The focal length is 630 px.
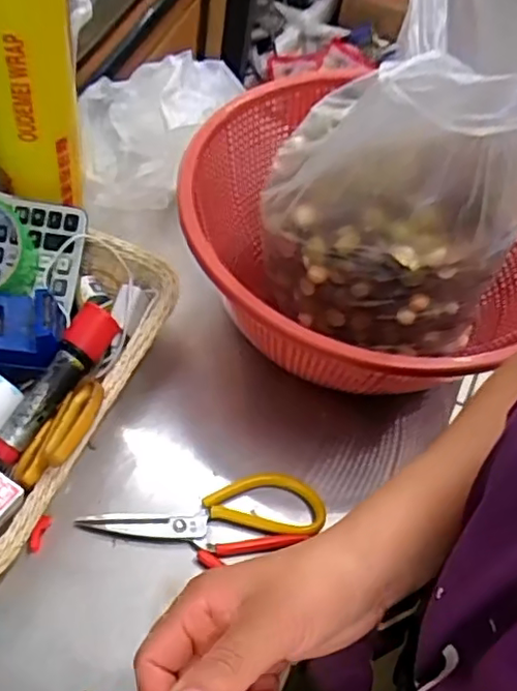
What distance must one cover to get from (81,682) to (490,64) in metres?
0.57

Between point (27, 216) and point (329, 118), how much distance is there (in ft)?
0.91

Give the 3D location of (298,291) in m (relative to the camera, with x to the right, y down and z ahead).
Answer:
(0.028, -0.038, 0.589)

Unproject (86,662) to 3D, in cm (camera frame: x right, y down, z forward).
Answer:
(-13.2, 24.4, 43.5)

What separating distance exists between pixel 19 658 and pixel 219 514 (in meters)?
0.20

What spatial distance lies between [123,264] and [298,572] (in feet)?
1.46

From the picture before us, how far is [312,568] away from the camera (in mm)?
263

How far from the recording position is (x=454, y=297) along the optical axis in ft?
1.84

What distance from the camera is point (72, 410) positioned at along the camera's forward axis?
19.71 inches

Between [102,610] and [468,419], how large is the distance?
0.31m

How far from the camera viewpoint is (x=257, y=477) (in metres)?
0.55

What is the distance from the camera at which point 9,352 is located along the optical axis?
52.9 cm

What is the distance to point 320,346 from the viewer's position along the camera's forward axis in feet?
1.62

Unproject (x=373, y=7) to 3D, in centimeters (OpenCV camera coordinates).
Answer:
(26.9, -84.0, 200.9)

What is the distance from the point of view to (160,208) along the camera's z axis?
2.399 ft

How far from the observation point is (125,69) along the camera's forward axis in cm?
131.0

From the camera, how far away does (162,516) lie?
51.8 centimetres
